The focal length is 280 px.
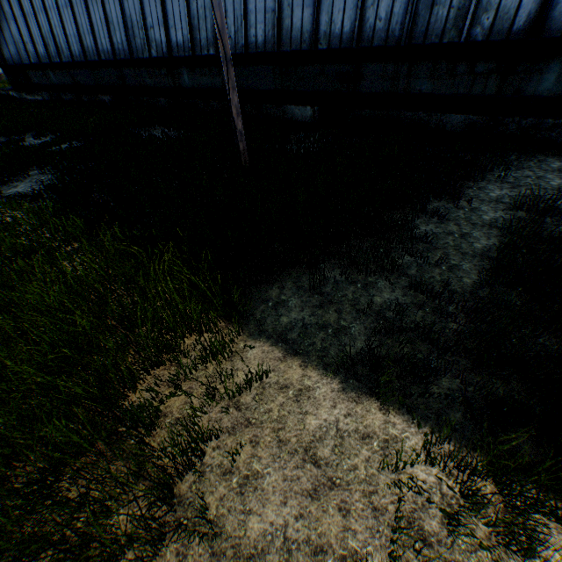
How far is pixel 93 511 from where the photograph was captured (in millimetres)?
2443

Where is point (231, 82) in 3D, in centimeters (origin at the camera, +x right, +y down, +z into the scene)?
(-107, -429, 606)

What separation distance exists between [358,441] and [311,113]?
1058cm

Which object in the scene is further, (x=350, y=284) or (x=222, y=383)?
(x=350, y=284)

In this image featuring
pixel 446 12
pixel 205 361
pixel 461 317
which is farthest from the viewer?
pixel 446 12

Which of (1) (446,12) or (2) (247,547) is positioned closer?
(2) (247,547)

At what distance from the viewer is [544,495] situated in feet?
7.88

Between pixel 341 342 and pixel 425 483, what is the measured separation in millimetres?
1654

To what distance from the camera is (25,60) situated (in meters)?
19.3

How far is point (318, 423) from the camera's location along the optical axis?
117 inches

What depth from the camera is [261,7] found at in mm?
9547

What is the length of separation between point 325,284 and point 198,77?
41.7 feet

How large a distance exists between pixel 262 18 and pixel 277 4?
72 cm

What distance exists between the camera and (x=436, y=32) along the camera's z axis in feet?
24.4

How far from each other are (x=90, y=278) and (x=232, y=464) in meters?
3.48

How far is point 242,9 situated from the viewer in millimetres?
9797

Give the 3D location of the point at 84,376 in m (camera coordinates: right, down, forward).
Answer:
(-2.26, 1.10, 3.24)

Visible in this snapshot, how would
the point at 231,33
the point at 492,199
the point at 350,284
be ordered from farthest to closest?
the point at 231,33 → the point at 492,199 → the point at 350,284

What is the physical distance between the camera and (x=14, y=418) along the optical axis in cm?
272

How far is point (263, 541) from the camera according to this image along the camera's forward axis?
236 cm

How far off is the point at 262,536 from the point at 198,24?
50.4 feet

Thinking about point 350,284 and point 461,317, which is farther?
point 350,284

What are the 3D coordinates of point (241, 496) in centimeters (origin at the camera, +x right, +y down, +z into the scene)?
(-36, 199, 259)
